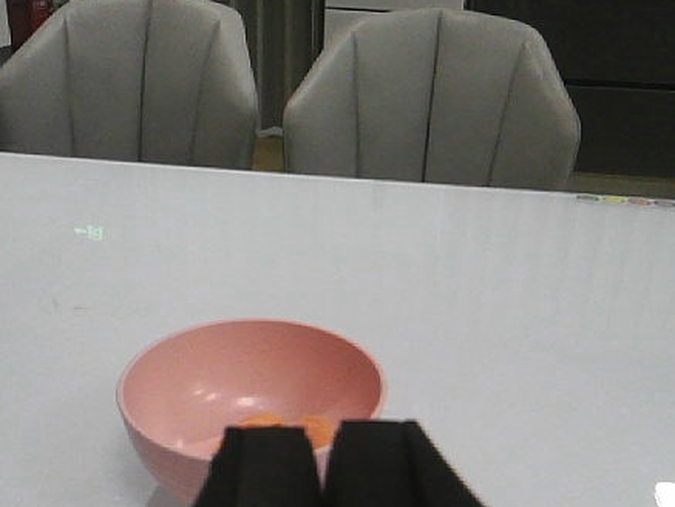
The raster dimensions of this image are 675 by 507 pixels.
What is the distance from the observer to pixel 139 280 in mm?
625

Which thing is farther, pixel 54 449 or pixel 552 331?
pixel 552 331

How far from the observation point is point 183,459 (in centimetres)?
33.3

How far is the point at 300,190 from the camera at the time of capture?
0.873 meters

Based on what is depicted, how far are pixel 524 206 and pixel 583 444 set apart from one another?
0.444 m

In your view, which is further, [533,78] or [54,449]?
[533,78]

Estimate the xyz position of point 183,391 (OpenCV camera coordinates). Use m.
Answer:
(-0.090, 0.081, 0.438)

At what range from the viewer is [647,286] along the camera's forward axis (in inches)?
26.35

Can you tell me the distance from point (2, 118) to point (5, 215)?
651 mm

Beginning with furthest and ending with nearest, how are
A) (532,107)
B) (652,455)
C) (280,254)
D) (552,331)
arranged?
(532,107)
(280,254)
(552,331)
(652,455)

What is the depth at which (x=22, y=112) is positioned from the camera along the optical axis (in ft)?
4.350

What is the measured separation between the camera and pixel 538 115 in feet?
4.031

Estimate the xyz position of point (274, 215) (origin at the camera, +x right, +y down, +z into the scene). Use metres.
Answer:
(-0.066, -0.039, 0.790)

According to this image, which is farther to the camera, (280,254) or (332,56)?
(332,56)

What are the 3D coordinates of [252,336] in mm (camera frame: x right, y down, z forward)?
(-51, 49, 449)

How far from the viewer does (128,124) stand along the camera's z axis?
1.412 meters

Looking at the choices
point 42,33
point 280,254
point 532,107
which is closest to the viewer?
point 280,254

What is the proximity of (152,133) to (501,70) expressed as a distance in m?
0.633

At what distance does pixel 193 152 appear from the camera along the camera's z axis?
137.5 cm

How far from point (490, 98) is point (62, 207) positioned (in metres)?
0.770

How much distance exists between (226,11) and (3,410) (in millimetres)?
1085

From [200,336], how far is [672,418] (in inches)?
11.61

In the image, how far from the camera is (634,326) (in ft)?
1.951
